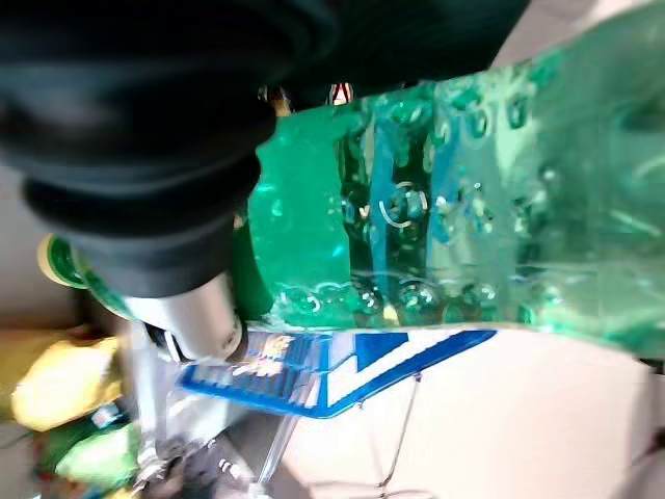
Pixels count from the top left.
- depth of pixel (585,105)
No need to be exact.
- Roughly 7 cm from the viewpoint.
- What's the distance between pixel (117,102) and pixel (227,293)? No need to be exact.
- Somewhere around 6 cm.
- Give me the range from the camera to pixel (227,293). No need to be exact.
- 10 cm or so.
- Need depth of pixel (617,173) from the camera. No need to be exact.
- The camera is 7 cm from pixel (617,173).
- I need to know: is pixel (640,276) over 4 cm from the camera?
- yes
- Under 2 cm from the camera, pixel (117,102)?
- no
